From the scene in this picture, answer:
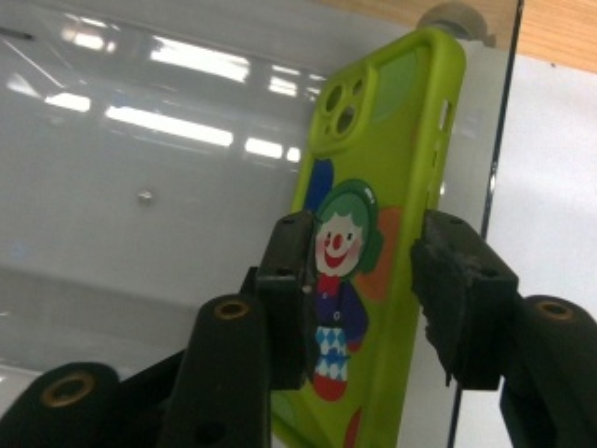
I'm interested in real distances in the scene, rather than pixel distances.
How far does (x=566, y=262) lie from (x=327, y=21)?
17.3 centimetres

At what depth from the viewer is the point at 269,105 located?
199 millimetres

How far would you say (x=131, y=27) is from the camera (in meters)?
0.20

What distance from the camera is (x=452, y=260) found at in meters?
0.08

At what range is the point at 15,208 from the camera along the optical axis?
0.619ft

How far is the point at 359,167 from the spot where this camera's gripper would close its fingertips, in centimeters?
4.2

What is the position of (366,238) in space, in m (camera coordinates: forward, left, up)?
(0.119, -0.020, -0.004)

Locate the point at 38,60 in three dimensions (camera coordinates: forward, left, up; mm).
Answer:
(197, 121, 77)

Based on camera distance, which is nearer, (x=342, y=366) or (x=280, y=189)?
(x=342, y=366)

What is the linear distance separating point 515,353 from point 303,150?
14.5 cm

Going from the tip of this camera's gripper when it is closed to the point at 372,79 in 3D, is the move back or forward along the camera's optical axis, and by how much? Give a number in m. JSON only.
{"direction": "forward", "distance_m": 0.043}

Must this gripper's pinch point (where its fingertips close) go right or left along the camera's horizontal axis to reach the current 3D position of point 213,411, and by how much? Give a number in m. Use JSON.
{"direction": "left", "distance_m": 0.028}

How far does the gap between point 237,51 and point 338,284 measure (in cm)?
13.5

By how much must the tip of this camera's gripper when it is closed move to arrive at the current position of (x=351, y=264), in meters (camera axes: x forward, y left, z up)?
(0.012, 0.000, -0.004)

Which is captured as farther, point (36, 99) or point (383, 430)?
point (36, 99)

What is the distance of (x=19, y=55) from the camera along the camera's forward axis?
0.20 m

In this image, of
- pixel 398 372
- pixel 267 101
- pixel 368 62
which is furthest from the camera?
pixel 267 101

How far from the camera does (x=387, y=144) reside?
0.12 m

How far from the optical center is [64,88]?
0.20m

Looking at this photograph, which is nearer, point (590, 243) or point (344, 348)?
point (344, 348)

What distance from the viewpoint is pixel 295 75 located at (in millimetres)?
202

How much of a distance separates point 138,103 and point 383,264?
0.492 feet

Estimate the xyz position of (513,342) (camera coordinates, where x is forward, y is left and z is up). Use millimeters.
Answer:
(70, -39, -21)

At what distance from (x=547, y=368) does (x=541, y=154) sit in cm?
18.0

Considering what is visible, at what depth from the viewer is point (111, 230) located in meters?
0.19

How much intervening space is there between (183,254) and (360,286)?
10.3 cm

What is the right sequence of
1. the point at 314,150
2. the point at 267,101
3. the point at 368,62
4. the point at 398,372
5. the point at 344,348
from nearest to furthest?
the point at 398,372
the point at 344,348
the point at 368,62
the point at 314,150
the point at 267,101
